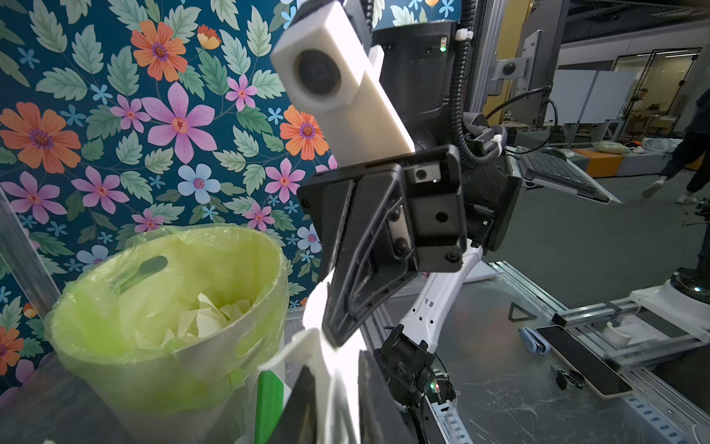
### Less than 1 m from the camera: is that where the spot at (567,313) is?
yes

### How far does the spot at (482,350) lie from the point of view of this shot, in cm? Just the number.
60

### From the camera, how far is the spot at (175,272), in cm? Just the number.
42

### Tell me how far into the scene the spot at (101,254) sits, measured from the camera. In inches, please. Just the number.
23

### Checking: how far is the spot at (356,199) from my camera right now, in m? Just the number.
0.13

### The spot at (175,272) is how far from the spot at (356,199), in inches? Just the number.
16

